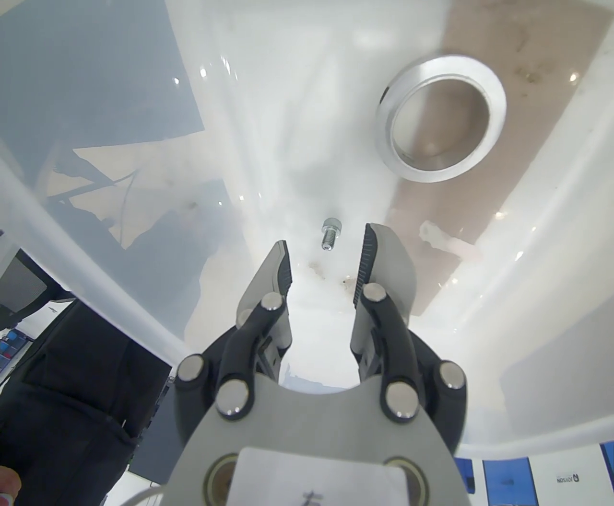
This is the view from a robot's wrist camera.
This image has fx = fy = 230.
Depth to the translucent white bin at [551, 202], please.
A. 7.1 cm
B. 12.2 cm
B
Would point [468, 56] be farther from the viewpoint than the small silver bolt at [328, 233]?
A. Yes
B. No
B
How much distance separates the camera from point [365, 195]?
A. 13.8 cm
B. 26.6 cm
A
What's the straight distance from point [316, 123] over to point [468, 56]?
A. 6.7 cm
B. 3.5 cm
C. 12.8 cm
A
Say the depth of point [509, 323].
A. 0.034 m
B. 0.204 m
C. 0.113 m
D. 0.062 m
B
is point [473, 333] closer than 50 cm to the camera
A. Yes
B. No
A
